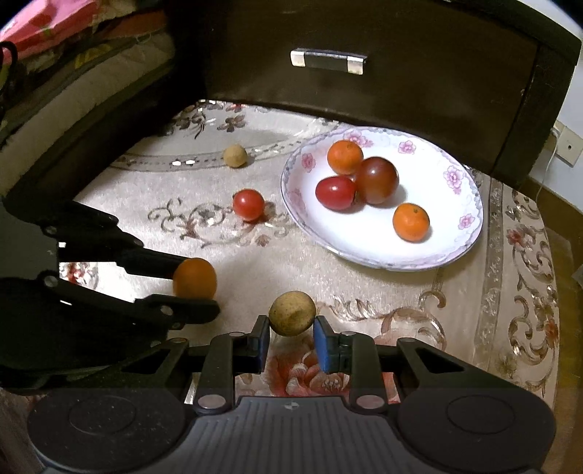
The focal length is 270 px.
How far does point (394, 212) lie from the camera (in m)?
0.229

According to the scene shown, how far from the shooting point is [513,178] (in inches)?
9.54

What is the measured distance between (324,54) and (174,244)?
26.0 centimetres

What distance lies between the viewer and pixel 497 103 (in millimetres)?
193

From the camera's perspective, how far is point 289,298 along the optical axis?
141 mm

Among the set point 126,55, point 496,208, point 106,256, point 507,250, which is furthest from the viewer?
point 126,55

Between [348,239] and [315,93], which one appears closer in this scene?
[348,239]

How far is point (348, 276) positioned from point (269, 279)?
0.061 metres

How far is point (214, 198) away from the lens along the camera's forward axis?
262 mm

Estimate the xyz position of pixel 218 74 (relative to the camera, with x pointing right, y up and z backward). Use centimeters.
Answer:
(-11.9, 28.5, -33.9)

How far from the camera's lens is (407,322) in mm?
178

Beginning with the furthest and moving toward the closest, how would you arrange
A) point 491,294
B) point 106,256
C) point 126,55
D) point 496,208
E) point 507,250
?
1. point 126,55
2. point 496,208
3. point 507,250
4. point 491,294
5. point 106,256

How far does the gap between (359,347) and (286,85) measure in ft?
1.149

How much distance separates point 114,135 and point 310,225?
343 mm

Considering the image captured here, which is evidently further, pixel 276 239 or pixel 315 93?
pixel 315 93

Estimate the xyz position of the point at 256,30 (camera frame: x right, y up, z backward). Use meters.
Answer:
(-0.050, 0.293, -0.256)

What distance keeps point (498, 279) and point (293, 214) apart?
18.7 cm

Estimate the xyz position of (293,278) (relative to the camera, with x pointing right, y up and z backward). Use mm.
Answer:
(-1, -16, -207)

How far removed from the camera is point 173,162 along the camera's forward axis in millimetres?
304

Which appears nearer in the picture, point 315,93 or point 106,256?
point 106,256

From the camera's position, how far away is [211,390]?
0.060 m

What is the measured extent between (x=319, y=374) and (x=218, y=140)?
11.91 inches

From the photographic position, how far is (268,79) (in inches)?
12.45
